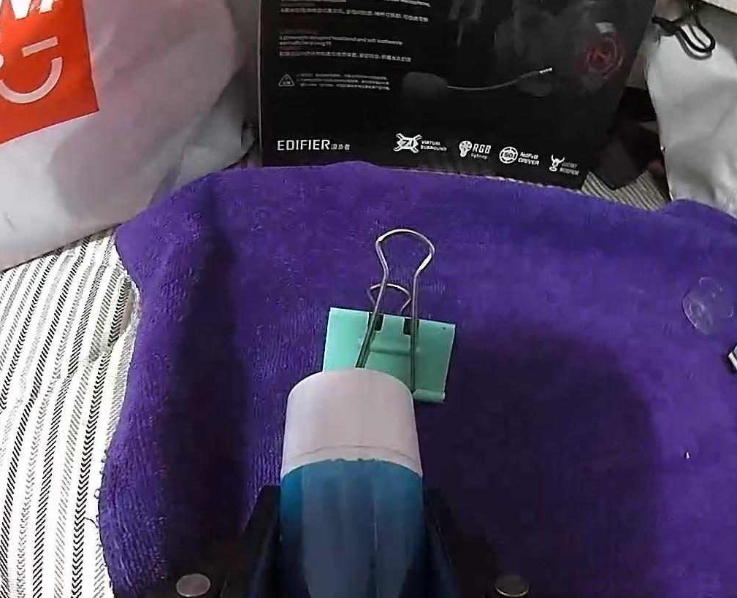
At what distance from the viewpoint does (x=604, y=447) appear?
0.140m

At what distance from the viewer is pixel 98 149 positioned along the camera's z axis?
15.1cm

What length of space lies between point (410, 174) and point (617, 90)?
0.160 meters

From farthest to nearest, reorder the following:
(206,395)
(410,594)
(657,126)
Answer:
(657,126), (206,395), (410,594)

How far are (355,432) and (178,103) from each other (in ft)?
0.538

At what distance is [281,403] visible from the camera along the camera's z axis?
13.8 centimetres

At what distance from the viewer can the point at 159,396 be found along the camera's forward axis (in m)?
0.105

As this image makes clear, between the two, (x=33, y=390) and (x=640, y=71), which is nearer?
(x=33, y=390)

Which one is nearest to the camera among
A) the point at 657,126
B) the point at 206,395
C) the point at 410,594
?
the point at 410,594

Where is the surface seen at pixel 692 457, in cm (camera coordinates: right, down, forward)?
(13.5, 5.7, 14.1)

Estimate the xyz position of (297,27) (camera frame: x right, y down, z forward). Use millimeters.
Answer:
(-31, -132, 185)

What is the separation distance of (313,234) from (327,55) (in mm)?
99

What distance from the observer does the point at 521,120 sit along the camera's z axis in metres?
0.237

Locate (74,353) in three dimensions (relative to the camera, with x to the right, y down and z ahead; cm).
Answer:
(-11.6, 1.7, 15.0)

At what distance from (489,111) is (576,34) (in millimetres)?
71

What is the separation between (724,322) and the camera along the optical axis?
202 mm

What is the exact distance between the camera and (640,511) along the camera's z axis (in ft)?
0.406

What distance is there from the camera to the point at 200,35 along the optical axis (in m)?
0.162

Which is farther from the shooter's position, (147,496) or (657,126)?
(657,126)

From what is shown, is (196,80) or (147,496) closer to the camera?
(147,496)

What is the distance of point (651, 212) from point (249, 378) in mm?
214

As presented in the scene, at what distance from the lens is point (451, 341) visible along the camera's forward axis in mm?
142

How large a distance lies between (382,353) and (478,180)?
94 mm
